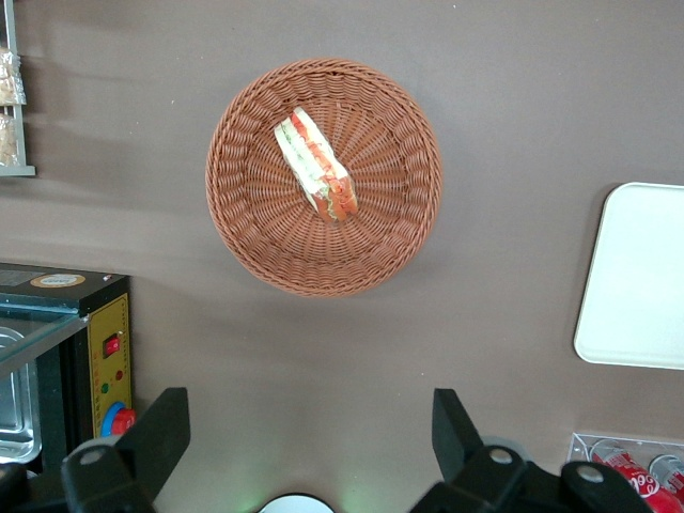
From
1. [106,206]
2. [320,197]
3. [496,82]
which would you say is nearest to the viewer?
[320,197]

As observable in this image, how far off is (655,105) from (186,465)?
0.866 metres

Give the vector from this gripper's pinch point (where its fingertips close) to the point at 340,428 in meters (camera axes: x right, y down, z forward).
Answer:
(0.005, 0.211, 0.492)

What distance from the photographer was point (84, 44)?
534 mm

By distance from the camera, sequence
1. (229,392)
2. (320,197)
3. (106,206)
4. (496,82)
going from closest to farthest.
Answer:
(320,197) → (496,82) → (106,206) → (229,392)

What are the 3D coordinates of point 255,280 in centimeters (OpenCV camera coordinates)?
(-12.9, 2.7, 60.2)

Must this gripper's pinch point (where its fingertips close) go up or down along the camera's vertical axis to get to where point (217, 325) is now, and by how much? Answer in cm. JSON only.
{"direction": "down", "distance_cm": 4.2}

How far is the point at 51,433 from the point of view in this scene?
0.509 m

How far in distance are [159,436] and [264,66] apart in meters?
0.515

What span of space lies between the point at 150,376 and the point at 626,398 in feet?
2.417

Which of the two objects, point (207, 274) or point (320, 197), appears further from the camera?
point (207, 274)

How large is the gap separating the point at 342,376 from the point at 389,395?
80 millimetres

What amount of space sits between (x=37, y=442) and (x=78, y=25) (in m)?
0.534

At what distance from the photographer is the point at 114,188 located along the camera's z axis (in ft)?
1.890

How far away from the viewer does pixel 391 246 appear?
1.832ft

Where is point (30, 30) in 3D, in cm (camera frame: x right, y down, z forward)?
(-40.3, -29.7, 53.2)

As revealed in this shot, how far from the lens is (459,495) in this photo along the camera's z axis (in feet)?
0.278

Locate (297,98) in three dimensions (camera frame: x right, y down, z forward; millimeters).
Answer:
(-61, -210, 531)

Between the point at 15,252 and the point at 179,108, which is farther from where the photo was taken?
the point at 15,252

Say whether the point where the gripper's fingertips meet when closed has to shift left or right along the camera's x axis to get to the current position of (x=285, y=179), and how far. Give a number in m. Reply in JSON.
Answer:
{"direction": "left", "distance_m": 0.067}

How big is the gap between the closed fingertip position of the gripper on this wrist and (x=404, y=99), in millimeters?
425

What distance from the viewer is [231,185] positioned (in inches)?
21.43

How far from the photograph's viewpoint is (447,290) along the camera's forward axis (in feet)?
1.965

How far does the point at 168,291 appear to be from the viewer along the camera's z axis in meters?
0.609

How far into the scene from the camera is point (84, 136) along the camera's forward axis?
0.560m

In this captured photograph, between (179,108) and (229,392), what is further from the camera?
(229,392)

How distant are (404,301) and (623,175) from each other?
1.121 feet
